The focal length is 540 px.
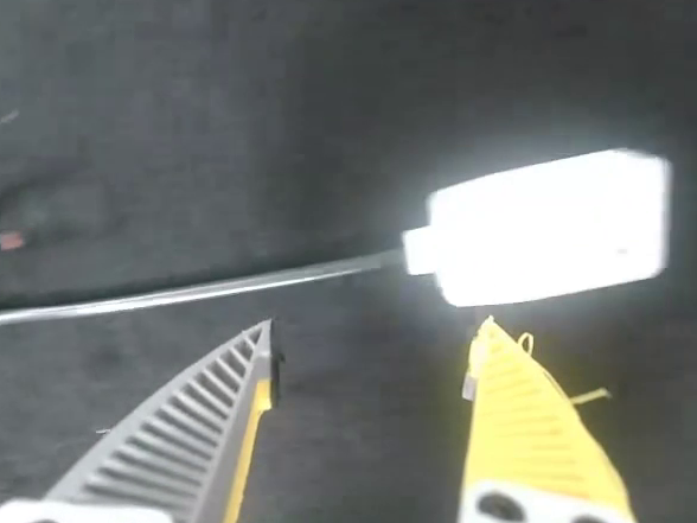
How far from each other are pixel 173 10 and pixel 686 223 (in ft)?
0.493

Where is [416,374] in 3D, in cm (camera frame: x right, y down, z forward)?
(2.1, 3.5, 16.9)

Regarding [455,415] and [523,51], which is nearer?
[523,51]

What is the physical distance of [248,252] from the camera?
153 millimetres

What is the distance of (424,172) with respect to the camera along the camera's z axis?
0.149 m

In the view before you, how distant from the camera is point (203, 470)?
8.4 cm

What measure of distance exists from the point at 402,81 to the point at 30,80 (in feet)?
0.312

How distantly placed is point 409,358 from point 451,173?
58 mm

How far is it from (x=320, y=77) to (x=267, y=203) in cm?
3.6

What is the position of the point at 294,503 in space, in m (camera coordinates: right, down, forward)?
(-0.018, 0.082, 0.182)

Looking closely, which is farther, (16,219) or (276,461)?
(276,461)

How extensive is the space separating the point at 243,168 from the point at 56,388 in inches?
3.55

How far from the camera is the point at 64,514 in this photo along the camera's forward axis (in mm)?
70

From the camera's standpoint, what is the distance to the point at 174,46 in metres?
0.135

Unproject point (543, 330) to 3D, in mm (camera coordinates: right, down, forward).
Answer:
(59, 21, 166)

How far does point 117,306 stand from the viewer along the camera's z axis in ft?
0.512

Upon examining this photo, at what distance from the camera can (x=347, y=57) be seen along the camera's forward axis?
13.8 centimetres

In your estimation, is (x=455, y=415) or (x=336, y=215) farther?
(x=455, y=415)

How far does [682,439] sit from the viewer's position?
182mm

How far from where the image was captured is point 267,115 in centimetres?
14.1

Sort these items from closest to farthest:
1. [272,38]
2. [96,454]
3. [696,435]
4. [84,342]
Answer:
[96,454]
[272,38]
[84,342]
[696,435]

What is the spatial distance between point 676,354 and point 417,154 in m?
0.103

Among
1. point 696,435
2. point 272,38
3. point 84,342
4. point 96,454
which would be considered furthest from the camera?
point 696,435
